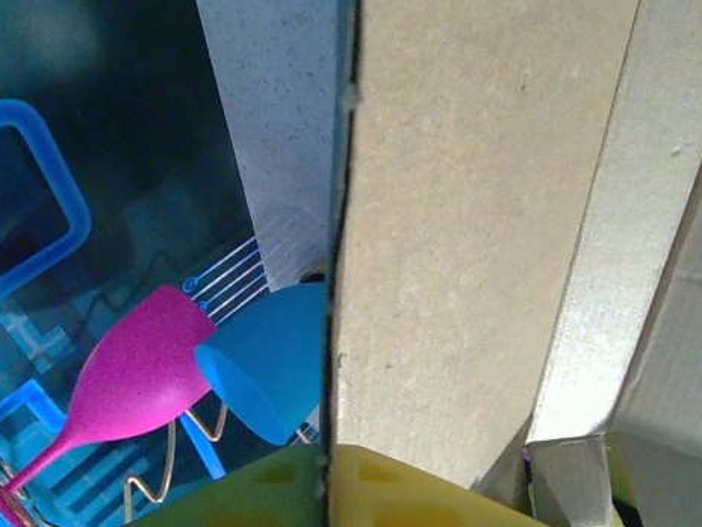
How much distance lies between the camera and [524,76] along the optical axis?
12.9 centimetres

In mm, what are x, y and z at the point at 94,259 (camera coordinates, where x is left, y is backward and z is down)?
(210, -473, -3)

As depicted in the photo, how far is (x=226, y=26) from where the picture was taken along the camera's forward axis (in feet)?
1.415

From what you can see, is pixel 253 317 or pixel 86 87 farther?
pixel 86 87

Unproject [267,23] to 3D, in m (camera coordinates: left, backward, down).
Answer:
(0.058, -0.400, -0.164)

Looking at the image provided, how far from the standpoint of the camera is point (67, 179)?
0.423 m

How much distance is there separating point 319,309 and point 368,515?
316 millimetres

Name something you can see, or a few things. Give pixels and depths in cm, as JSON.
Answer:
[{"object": "upright cardboard panel", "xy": [486, 117], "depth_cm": 12.3}]

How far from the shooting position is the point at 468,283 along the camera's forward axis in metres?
0.142

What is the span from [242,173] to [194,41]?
132 millimetres

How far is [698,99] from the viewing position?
18.4 centimetres

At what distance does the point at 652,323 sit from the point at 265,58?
31.2cm

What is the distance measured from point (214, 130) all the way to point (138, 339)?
0.204 metres

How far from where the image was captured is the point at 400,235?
110mm

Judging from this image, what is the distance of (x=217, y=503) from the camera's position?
0.072 metres

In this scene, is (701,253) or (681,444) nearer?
(701,253)

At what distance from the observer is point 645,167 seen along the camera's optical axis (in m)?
0.192

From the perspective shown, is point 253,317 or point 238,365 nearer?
point 238,365
